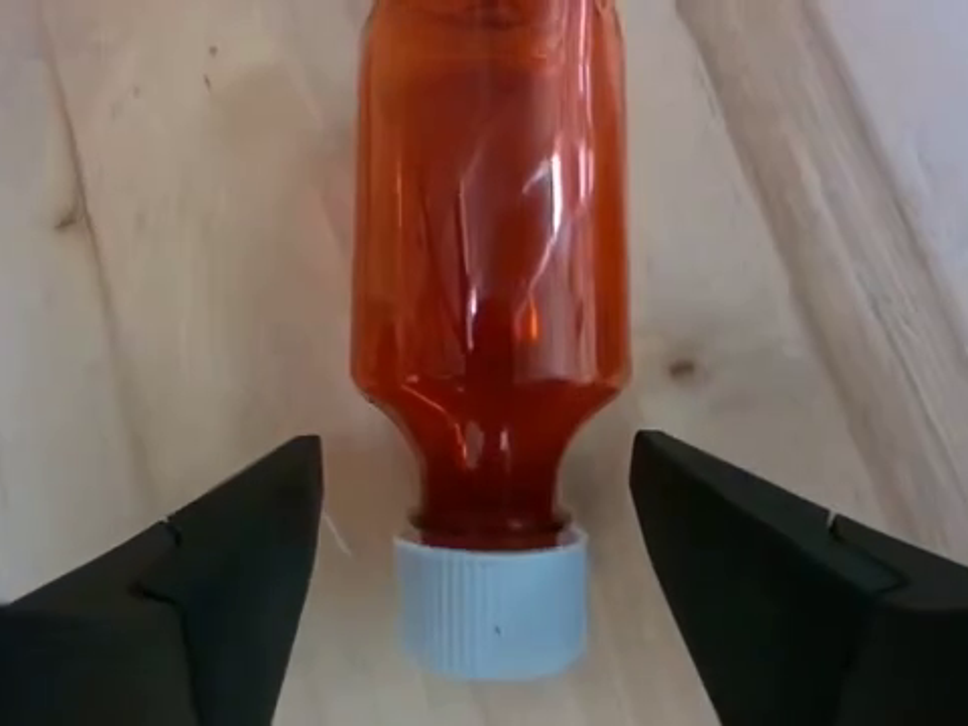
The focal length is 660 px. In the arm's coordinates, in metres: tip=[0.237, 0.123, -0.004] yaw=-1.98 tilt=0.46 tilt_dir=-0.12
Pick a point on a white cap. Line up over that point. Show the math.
White cap: at (495, 603)
Where the gripper would land: (496, 471)
Error right in the picture ≈ 0.001 m
Error up in the picture ≈ -0.017 m
Picture right, in the arm's axes = (cos(yaw), sin(yaw)) = (cos(-1.98), sin(-1.98)) = (-0.398, -0.917)
Picture up, in the arm's axes = (-sin(yaw), cos(yaw)) = (0.917, -0.398)
Move = error right × picture right + error up × picture up = 0.001 × (-0.398, -0.917) + (-0.017) × (0.917, -0.398) = (-0.016, 0.006) m
New position = tip + move = (0.237, 0.123) + (-0.016, 0.006) = (0.221, 0.129) m
Distance to move = √((-0.016)² + 0.006²) = 0.017 m
Lined up before the move (within 0.02 m)? 0.017 < 0.02, so yes
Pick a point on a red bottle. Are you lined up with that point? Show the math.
Red bottle: at (489, 255)
Where the gripper would land: (496, 471)
Error right in the picture ≈ 0.001 m
Error up in the picture ≈ 0.031 m
Picture right, in the arm's axes = (cos(yaw), sin(yaw)) = (cos(-1.98), sin(-1.98)) = (-0.398, -0.917)
Picture up, in the arm's axes = (-sin(yaw), cos(yaw)) = (0.917, -0.398)
Move = error right × picture right + error up × picture up = 0.001 × (-0.398, -0.917) + 0.031 × (0.917, -0.398) = (0.028, -0.013) m
New position = tip + move = (0.237, 0.123) + (0.028, -0.013) = (0.265, 0.110) m
Distance to move = √(0.028² + (-0.013)²) = 0.031 m
Lined up (within 0.02 m)? 0.031 ≥ 0.02, so no
